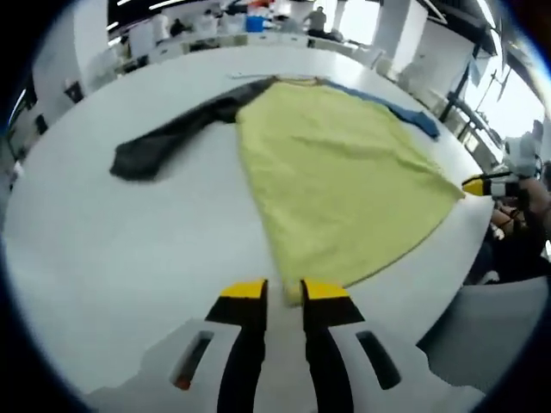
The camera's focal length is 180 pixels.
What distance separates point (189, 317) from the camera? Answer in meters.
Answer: 0.108 m
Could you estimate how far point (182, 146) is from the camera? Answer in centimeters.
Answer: 20.9 cm
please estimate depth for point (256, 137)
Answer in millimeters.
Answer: 221 mm
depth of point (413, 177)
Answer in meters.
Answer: 0.219 m
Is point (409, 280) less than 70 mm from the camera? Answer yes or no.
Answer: no
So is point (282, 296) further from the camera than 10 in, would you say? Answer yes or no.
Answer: no
